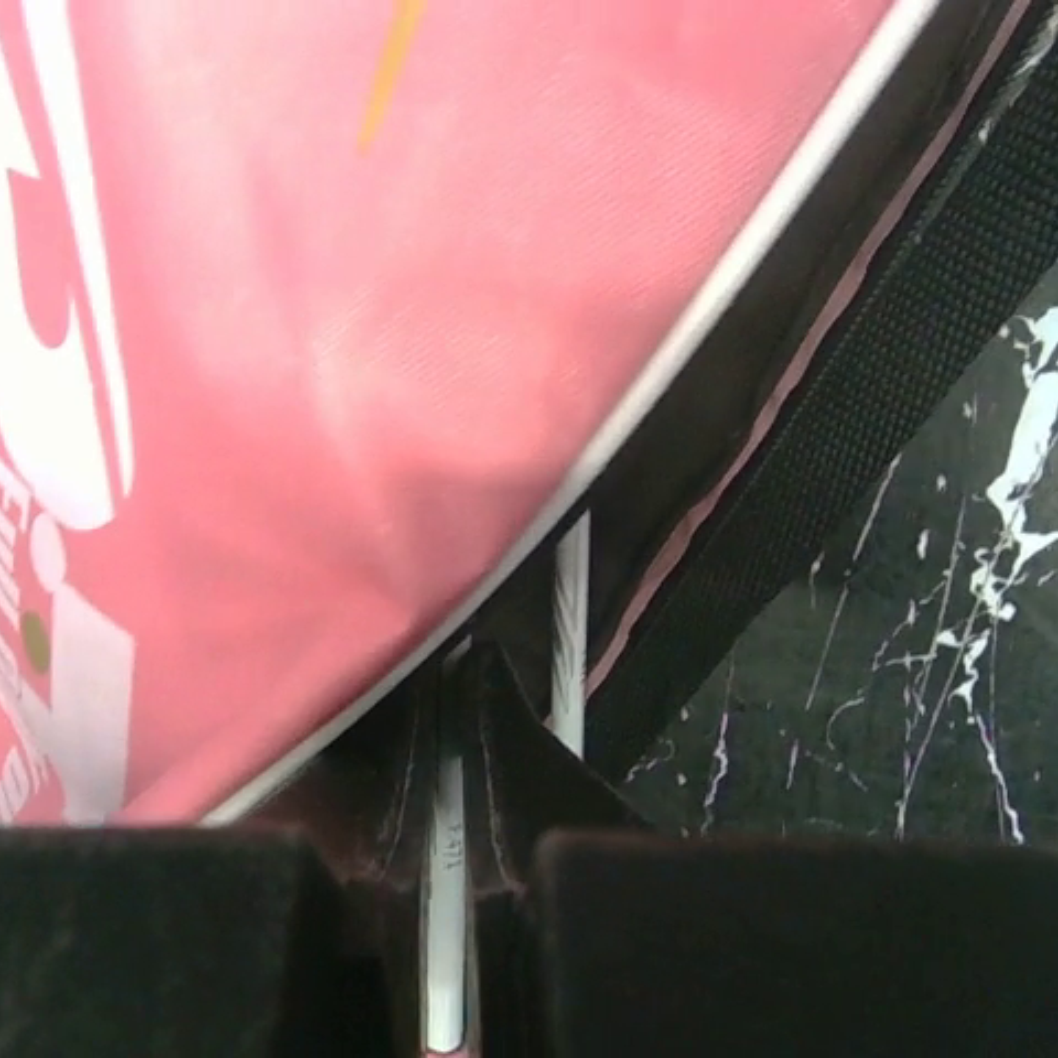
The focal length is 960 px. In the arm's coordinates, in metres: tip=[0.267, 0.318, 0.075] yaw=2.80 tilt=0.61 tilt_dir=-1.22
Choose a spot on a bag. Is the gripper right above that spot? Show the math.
Bag: at (395, 287)
Spot straight below the gripper: (573, 534)
Error right in the image ≈ 0.008 m (measured parallel to the ground, though from here the point appears left of the landing spot)
Error up in the image ≈ 0.063 m
Image right, in the arm's axes = (cos(yaw), sin(yaw)) = (cos(2.80), sin(2.80)) = (-0.942, 0.335)
Image up, in the arm's axes = (-sin(yaw), cos(yaw)) = (-0.335, -0.942)
Move = error right × image right + error up × image up = 0.008 × (-0.942, 0.335) + 0.063 × (-0.335, -0.942) = (-0.029, -0.057) m
New position = tip + move = (0.267, 0.318) + (-0.029, -0.057) = (0.238, 0.261) m
Length of the move = √((-0.029)² + (-0.057)²) = 0.064 m
Lined up (within 0.02 m)? 0.064 ≥ 0.02, so no
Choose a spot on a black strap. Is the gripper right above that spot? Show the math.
Black strap: at (1023, 186)
Spot straight below the gripper: (573, 534)
Error right in the image ≈ 0.069 m
Error up in the image ≈ 0.070 m
Image right, in the arm's axes = (cos(yaw), sin(yaw)) = (cos(2.80), sin(2.80)) = (-0.942, 0.335)
Image up, in the arm's axes = (-sin(yaw), cos(yaw)) = (-0.335, -0.942)
Move = error right × image right + error up × image up = 0.069 × (-0.942, 0.335) + 0.070 × (-0.335, -0.942) = (-0.088, -0.043) m
New position = tip + move = (0.267, 0.318) + (-0.088, -0.043) = (0.179, 0.275) m
Length of the move = √((-0.088)² + (-0.043)²) = 0.098 m
Lined up (within 0.02 m)? 0.098 ≥ 0.02, so no
